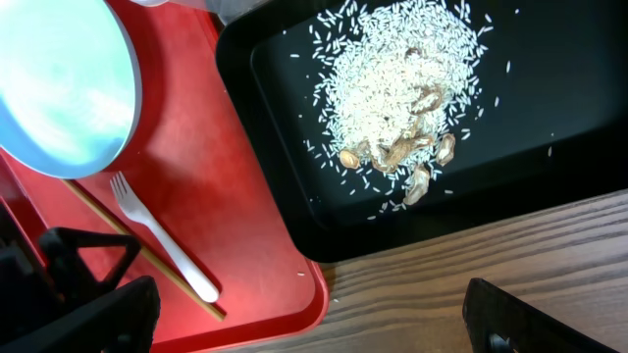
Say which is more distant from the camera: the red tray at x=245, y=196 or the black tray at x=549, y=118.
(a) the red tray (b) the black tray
(a) the red tray
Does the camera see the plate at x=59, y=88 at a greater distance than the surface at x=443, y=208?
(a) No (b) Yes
(b) Yes
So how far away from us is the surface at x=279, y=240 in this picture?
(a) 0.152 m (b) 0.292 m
(b) 0.292 m
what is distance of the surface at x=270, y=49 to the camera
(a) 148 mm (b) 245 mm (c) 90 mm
(b) 245 mm
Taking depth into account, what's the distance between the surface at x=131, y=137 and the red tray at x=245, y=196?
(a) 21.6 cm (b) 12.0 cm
(b) 12.0 cm
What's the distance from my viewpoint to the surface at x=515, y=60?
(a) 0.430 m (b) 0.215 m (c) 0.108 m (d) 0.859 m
(b) 0.215 m
